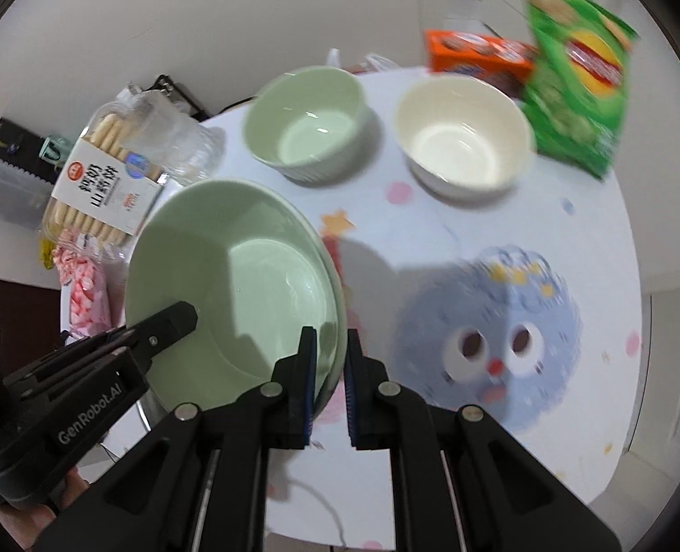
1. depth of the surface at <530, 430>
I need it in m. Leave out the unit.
0.170
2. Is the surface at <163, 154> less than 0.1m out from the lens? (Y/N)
N
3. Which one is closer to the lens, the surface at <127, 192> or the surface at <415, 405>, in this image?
surface at <415, 405>
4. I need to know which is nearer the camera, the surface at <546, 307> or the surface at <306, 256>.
surface at <306, 256>
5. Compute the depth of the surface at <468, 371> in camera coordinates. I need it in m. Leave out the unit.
0.194
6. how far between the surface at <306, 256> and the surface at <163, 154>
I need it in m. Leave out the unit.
0.223
